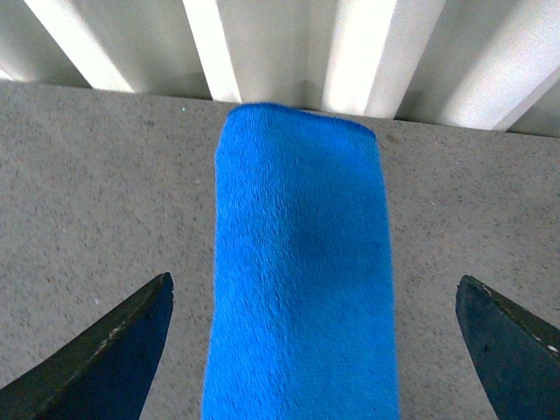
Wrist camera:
**Question:** Along the approach direction, how far must the gripper still advance to reach the towel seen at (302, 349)?
**Answer:** About 4.0 cm.

